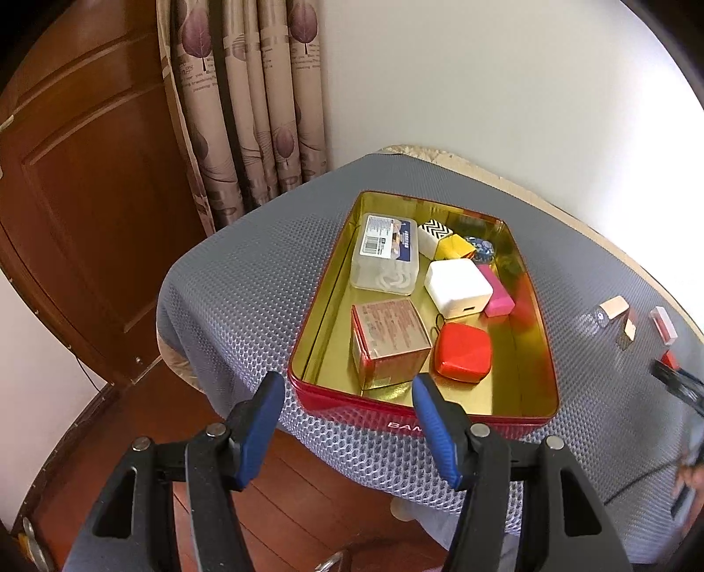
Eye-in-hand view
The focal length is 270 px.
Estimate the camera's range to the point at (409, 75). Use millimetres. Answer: Approximately 429mm.
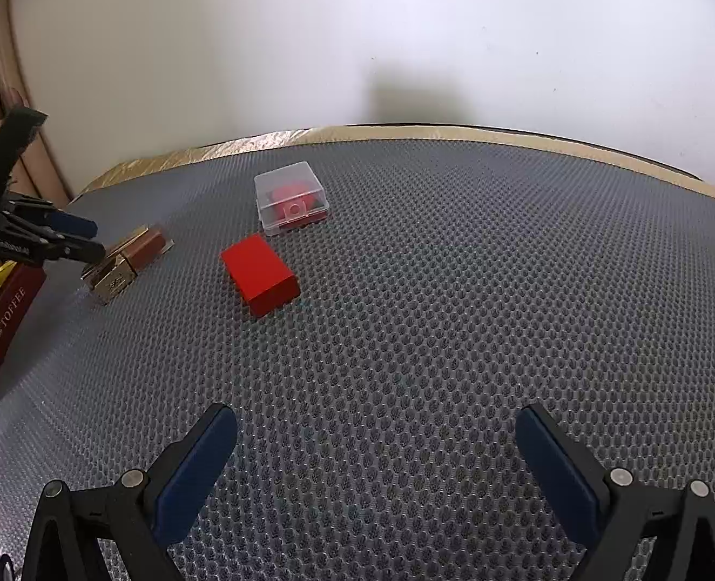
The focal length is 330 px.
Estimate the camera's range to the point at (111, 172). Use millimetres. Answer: Approximately 523mm.
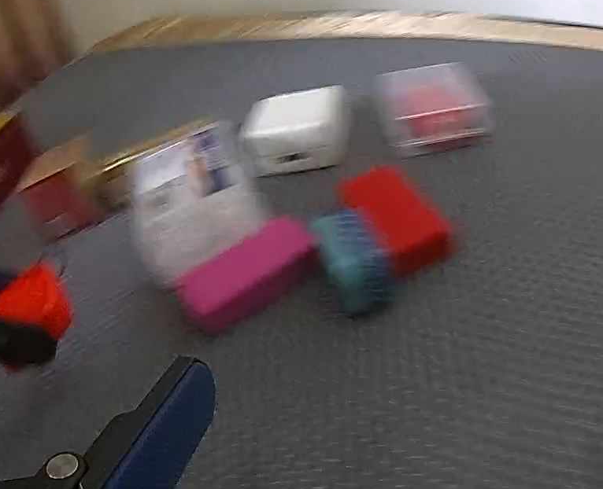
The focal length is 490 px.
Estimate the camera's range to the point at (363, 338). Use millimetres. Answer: Approximately 175mm.
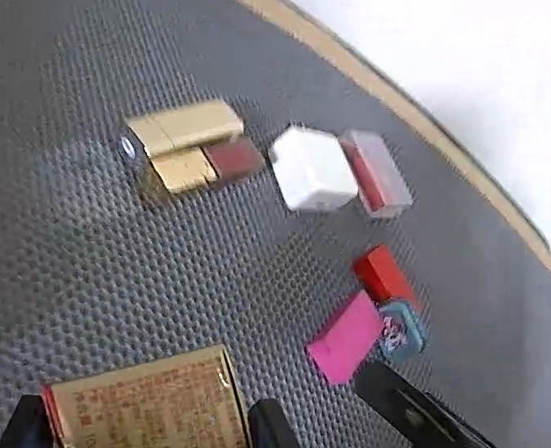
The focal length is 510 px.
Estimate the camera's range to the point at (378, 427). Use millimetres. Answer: Approximately 300mm.
